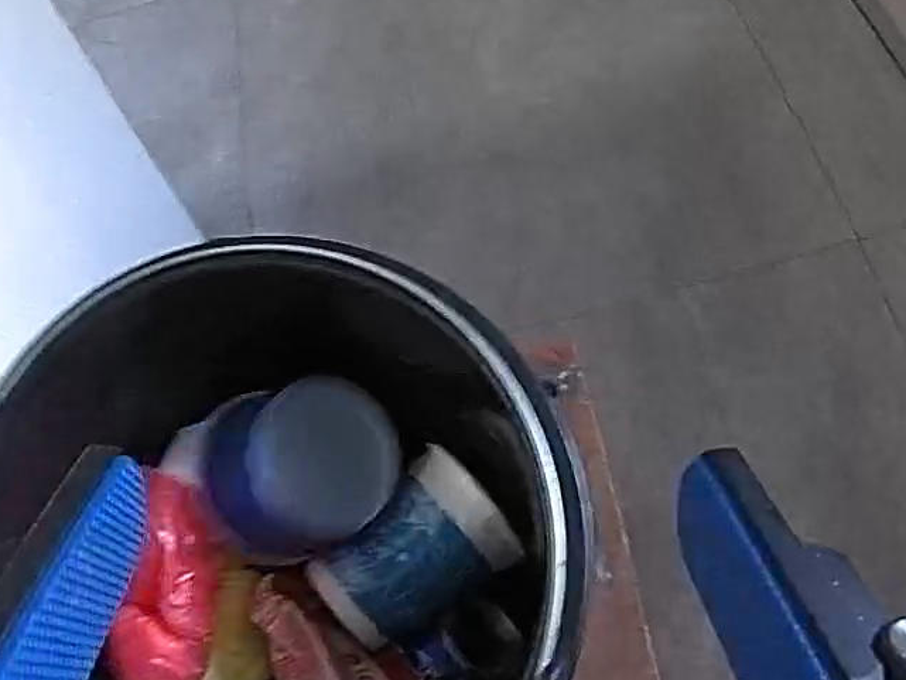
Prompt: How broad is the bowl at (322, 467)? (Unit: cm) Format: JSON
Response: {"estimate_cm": 8.7}

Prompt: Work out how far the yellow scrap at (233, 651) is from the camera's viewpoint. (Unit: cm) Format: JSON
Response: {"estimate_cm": 36.7}

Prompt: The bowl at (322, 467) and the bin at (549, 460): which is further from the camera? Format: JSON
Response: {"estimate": "bowl"}

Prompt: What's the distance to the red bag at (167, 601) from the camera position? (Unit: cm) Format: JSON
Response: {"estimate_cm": 34.4}

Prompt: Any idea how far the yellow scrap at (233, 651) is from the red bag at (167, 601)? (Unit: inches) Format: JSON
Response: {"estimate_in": 1.9}

